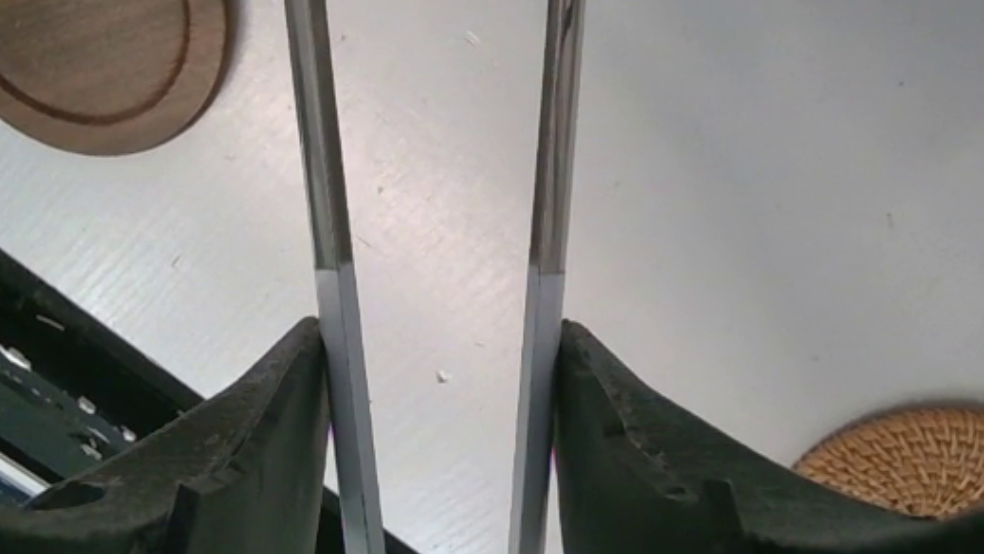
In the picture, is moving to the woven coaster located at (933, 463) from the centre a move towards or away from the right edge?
towards
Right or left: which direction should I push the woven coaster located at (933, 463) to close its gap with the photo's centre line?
left
